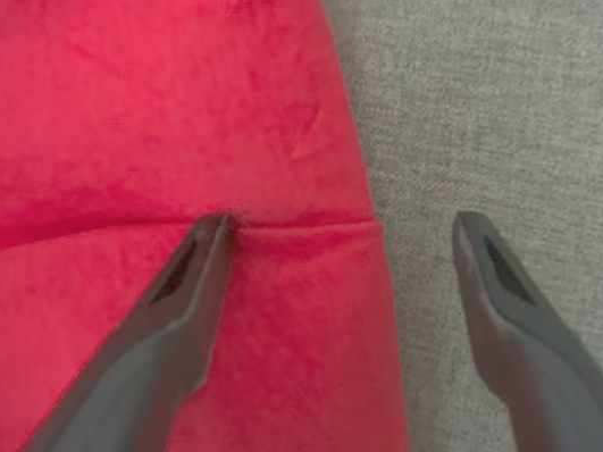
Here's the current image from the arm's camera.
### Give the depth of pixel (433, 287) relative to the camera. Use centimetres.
11.3 centimetres

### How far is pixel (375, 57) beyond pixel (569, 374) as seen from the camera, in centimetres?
4.7 centimetres

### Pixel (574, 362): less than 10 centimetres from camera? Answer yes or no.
yes

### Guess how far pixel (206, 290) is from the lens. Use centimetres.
9.2 centimetres

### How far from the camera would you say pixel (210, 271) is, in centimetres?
9.5 centimetres

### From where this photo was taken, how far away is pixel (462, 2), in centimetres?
10.8 centimetres

